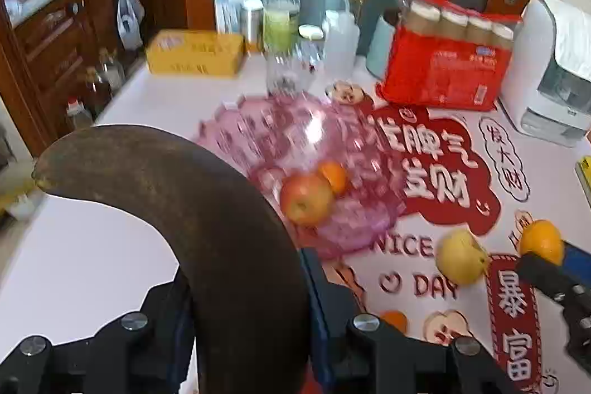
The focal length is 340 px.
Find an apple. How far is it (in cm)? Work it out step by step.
Pixel: (306, 194)
Edges: (279, 200), (334, 200)
Span in the image = 334 - 279 = 55 px
Physical span ≈ 6.5 cm
Depth = focal length * physical span / span in the image = 340 * 6.5 / 55 = 40.2 cm
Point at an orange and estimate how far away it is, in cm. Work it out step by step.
Pixel: (334, 171)
Edges: (323, 161), (345, 188)
Span in the image = sqrt((345 - 323)^2 + (188 - 161)^2) = 35 px
Physical span ≈ 4.6 cm
Depth = focal length * physical span / span in the image = 340 * 4.6 / 35 = 44.7 cm
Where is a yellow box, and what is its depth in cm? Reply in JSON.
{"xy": [177, 50], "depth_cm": 63.5}
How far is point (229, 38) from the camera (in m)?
0.663
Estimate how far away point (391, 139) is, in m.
0.540
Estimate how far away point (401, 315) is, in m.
0.313
